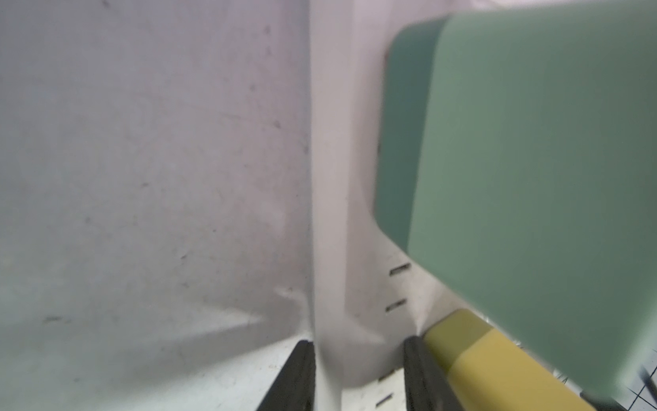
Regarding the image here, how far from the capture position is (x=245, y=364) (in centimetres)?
9.2

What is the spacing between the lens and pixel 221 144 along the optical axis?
0.205 feet

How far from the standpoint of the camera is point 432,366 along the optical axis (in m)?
0.077

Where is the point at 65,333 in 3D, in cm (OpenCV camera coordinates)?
(-5.9, 2.7, 6.4)

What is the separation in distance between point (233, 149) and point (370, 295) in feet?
0.165

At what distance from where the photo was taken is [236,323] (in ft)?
0.277

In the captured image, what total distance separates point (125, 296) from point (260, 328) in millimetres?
39

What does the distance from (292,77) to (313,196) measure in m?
0.029

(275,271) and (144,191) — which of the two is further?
(275,271)

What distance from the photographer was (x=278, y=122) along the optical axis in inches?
2.60

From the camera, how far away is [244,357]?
0.091 m

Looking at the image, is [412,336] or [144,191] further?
[412,336]

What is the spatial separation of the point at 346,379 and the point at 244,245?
50 millimetres

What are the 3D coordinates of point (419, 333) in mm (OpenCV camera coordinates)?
(32, 41, 91)

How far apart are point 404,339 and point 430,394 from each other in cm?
2.1

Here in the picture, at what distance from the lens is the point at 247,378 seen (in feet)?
0.312

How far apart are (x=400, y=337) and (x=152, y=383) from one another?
0.074m

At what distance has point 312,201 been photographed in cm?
7.7

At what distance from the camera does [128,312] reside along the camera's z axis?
0.069 metres

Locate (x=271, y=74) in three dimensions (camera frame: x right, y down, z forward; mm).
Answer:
(-13, -28, 61)
